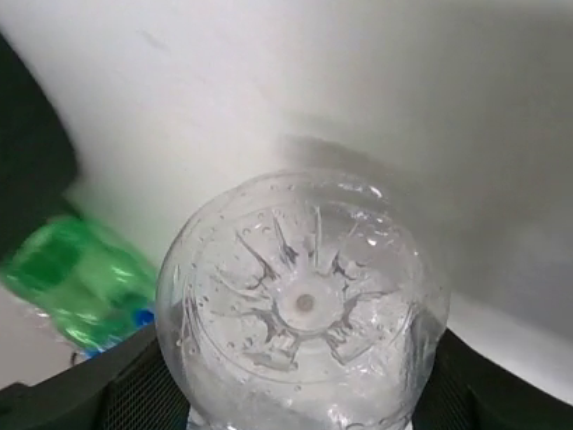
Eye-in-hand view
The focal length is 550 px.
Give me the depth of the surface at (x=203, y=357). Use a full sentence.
Seen from the camera, the surface at (x=203, y=357) lies at a depth of 109 mm.
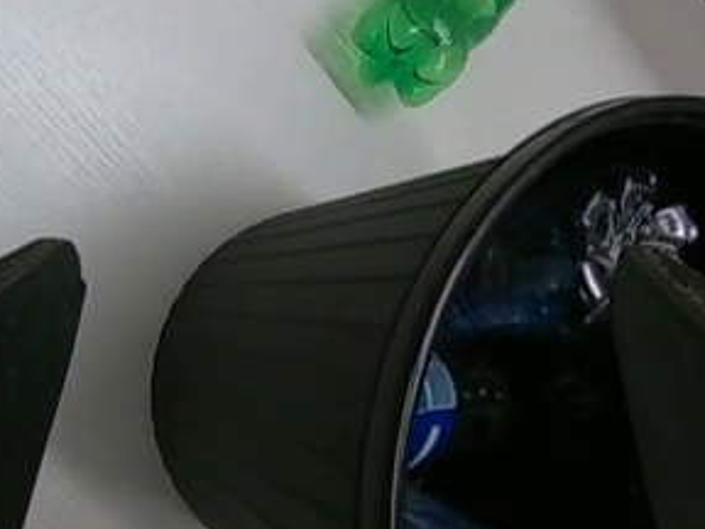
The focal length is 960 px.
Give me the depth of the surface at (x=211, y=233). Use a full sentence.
Seen from the camera, the surface at (x=211, y=233) lies at a depth of 506 mm.
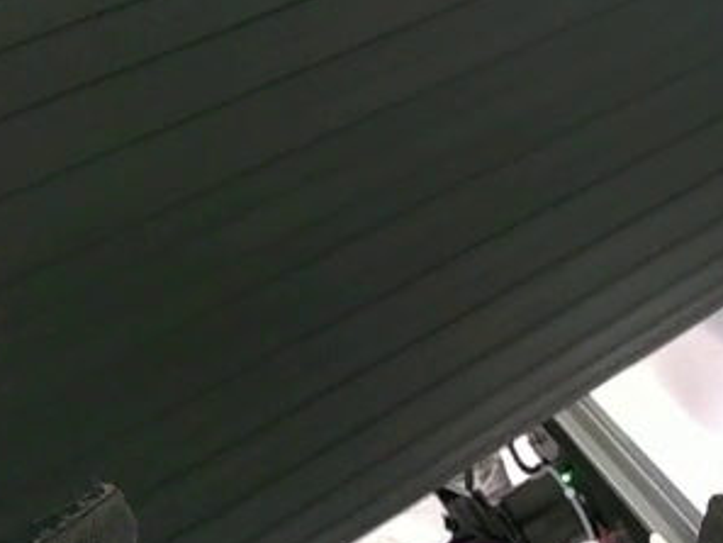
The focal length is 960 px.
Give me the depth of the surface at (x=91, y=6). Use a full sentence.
Seen from the camera, the surface at (x=91, y=6) lies at a depth of 214 mm.
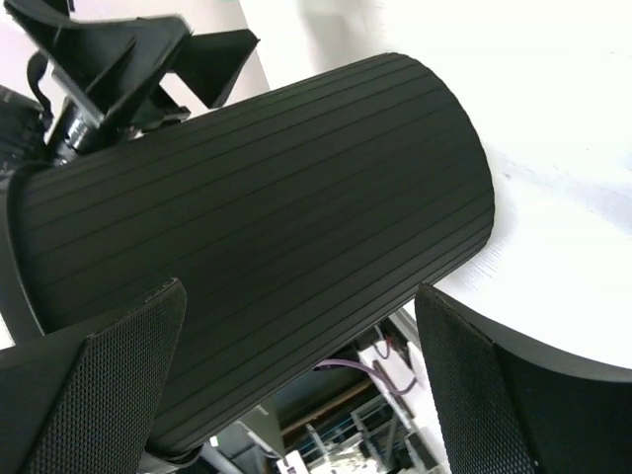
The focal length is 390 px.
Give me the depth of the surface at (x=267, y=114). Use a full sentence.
Seen from the camera, the surface at (x=267, y=114) lies at a depth of 230 mm.
